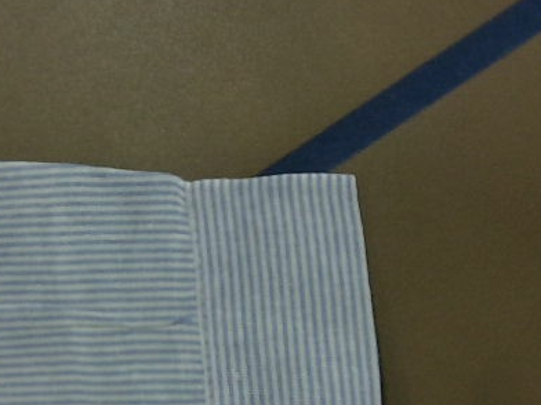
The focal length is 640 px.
From where this photo was taken, how far away is the spot at (x=64, y=182)?
A) 171 mm B) 307 mm
A
Along the viewing direction, how far away is the spot at (x=117, y=138)?
A) 468 mm B) 106 mm C) 174 mm D) 286 mm
C
Give me the depth of the spot at (x=398, y=160).
A) 420 mm B) 266 mm C) 169 mm
C
What's the depth of the spot at (x=458, y=25) in this frame?
A) 170 mm B) 262 mm
A
If I'm looking through this camera, how far away is the spot at (x=184, y=94)?
A) 174 mm B) 87 mm
A
What's the distance to the spot at (x=443, y=181) from the camera position?
A) 491 mm B) 287 mm C) 842 mm D) 167 mm
D
